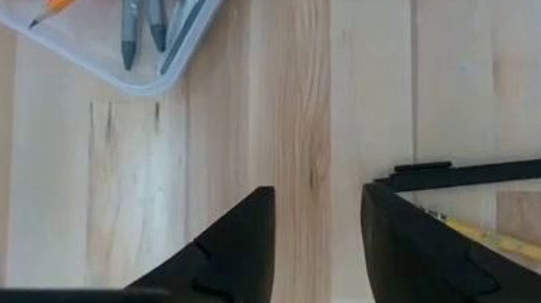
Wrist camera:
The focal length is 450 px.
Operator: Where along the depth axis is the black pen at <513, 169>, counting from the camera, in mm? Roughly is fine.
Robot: 231 millimeters
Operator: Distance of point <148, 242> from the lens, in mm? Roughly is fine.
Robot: 245 millimeters
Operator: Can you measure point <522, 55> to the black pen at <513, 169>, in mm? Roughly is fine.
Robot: 62 millimeters
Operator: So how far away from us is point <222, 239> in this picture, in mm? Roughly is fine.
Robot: 76 millimeters
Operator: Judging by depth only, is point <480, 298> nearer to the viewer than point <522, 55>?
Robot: yes
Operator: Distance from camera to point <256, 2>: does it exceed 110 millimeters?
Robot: yes
